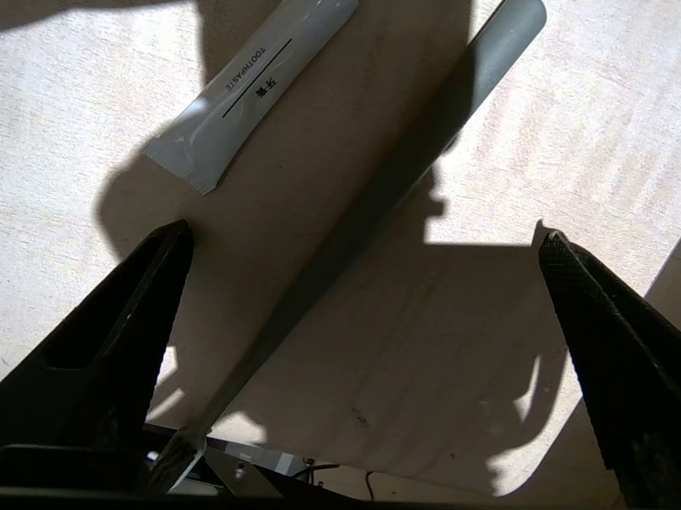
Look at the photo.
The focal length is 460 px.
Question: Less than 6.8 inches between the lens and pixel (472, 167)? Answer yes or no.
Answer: Yes

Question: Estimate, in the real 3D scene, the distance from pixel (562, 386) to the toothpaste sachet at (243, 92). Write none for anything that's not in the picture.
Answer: 5.0 inches

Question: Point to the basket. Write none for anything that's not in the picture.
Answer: none

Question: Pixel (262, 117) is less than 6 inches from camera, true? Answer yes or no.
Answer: Yes

